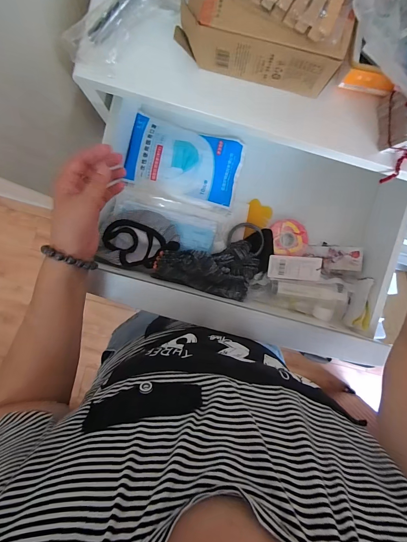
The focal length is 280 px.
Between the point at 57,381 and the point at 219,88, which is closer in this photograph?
the point at 57,381

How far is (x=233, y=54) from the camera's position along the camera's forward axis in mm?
333

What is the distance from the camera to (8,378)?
0.340 m

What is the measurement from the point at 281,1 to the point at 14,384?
51.6 cm

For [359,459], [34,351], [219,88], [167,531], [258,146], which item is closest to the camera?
[167,531]

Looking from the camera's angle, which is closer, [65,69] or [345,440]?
[345,440]

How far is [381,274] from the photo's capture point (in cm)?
47.6

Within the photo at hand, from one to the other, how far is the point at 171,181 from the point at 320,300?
353 mm

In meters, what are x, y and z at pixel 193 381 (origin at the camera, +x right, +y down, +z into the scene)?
(-0.009, 0.108, 0.277)

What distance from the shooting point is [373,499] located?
0.212 meters

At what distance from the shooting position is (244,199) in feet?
1.810

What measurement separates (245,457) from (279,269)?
1.233 feet

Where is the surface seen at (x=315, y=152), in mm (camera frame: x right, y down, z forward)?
(172, -183, 429)

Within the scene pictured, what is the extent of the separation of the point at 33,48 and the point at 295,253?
0.491 meters

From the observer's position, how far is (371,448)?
0.252 meters

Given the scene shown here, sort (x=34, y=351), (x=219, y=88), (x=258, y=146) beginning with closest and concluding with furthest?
(x=34, y=351), (x=219, y=88), (x=258, y=146)

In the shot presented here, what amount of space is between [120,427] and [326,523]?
16.6 centimetres

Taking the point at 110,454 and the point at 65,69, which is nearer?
the point at 110,454

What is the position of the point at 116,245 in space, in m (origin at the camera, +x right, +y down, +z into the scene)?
(-0.157, -0.046, 0.515)

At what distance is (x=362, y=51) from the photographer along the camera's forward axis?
31.9 cm

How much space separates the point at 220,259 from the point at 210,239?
0.228 ft

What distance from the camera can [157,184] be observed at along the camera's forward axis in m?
0.527

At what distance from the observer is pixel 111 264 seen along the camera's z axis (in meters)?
0.487
